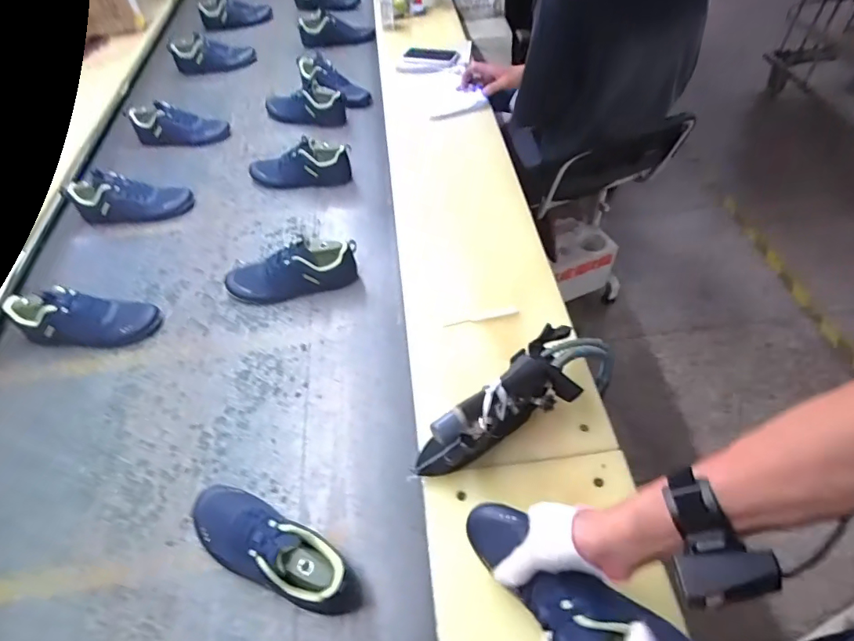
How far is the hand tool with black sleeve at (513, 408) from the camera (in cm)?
63.6
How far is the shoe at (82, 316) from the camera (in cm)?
88.2
